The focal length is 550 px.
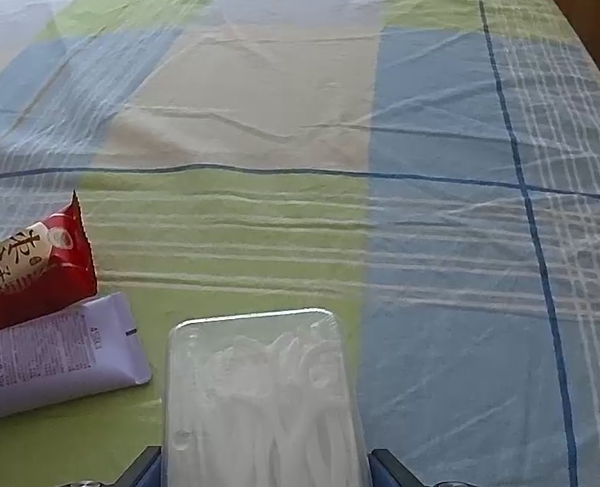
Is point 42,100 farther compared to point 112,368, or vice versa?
point 42,100

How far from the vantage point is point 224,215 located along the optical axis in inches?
9.86

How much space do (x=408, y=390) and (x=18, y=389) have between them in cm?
13.8

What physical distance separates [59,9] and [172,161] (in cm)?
31.2

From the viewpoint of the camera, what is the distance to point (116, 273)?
0.230 m

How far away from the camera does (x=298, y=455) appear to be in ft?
0.406

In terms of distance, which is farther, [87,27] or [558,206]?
[87,27]

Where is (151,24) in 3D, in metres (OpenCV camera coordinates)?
(-0.116, -0.180, 0.412)

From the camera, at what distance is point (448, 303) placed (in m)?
0.210

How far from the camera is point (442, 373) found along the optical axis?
0.188 m

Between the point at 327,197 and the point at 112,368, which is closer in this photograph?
the point at 112,368

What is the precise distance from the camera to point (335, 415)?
0.427 ft

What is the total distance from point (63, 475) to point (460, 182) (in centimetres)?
21.4

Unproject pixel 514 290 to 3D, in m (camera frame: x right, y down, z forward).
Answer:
(0.087, 0.017, 0.213)

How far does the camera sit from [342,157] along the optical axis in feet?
0.905

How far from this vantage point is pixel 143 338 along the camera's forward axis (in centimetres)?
20.5
